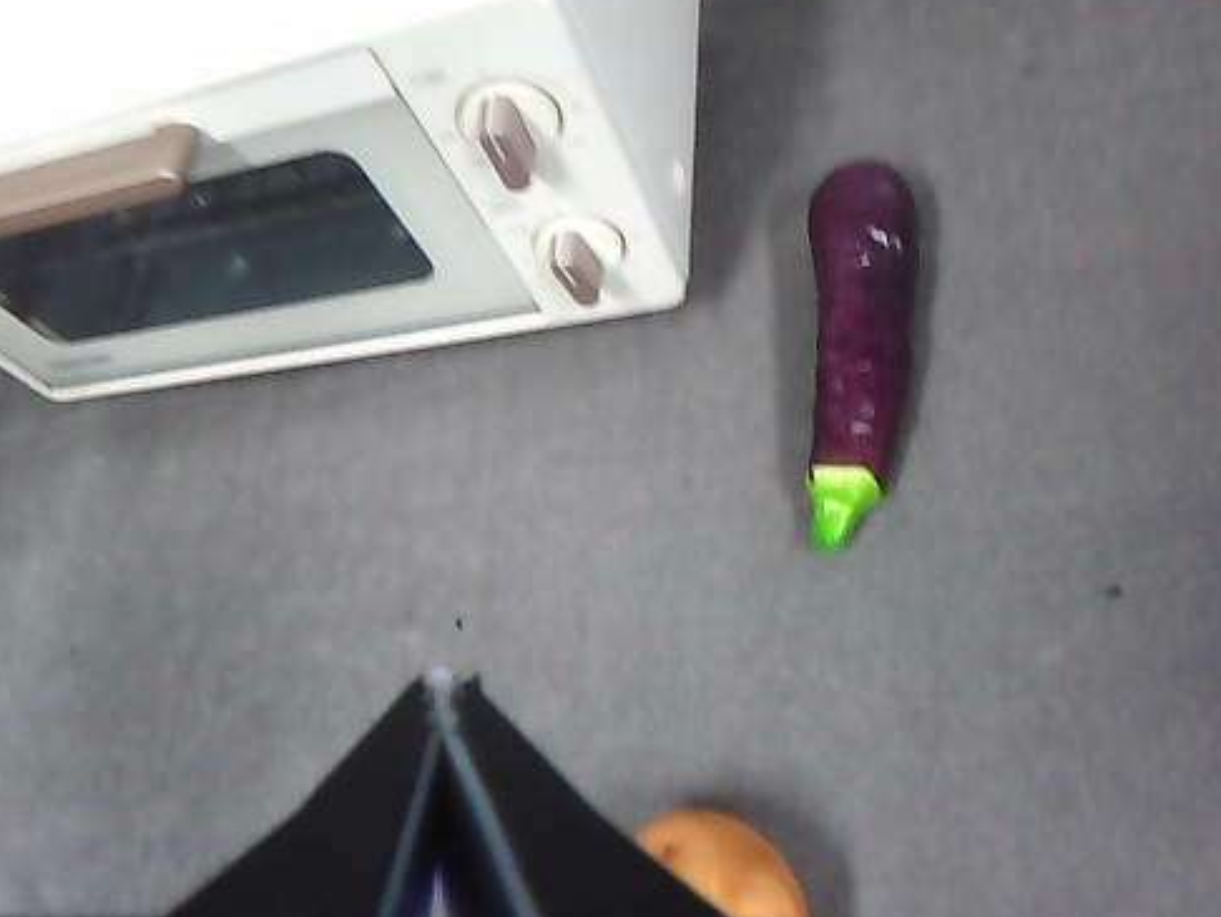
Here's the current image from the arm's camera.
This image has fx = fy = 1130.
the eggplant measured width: 1.4 inches
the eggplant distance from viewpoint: 17.9 inches
